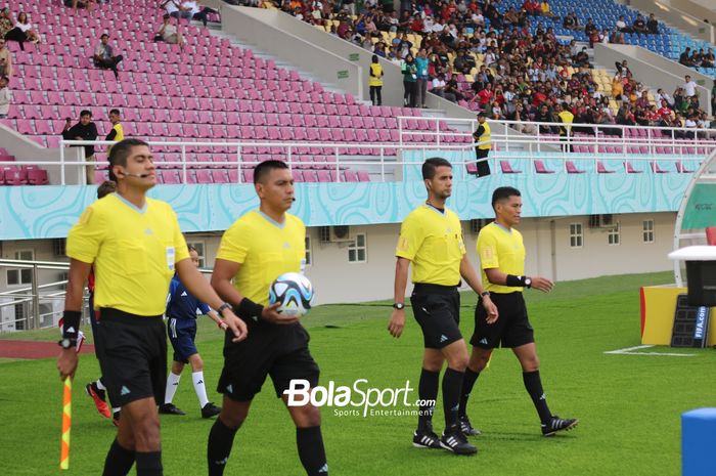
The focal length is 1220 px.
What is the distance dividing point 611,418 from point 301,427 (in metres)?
4.17

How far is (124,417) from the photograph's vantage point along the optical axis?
6.99 metres

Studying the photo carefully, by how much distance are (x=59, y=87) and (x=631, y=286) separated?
13.4 meters

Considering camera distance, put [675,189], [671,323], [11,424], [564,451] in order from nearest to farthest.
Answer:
[564,451] < [11,424] < [671,323] < [675,189]

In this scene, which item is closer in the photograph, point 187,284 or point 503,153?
point 187,284

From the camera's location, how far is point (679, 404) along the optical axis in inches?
440

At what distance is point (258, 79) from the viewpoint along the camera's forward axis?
3142cm

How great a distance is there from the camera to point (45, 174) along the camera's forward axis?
22.4m

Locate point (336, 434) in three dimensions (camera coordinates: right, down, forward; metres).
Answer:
(-0.18, 1.62, 10.08)

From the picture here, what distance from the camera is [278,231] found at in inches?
299

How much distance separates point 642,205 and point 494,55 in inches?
349

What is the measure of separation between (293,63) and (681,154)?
11.8m

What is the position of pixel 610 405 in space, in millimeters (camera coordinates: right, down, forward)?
(2310, 1537, 11203)

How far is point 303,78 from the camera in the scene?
3344cm

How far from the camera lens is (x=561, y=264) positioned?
32.2m

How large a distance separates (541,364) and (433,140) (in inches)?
717

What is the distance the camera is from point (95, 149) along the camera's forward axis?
23.8 m

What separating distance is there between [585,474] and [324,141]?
21725 millimetres

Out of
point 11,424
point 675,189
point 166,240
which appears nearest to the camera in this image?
point 166,240

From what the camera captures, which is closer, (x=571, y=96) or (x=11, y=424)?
(x=11, y=424)

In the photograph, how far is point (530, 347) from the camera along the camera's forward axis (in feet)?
32.3

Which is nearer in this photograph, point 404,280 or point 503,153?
point 404,280

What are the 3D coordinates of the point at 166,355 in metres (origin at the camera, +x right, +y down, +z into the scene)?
(-1.14, 0.70, 7.24)
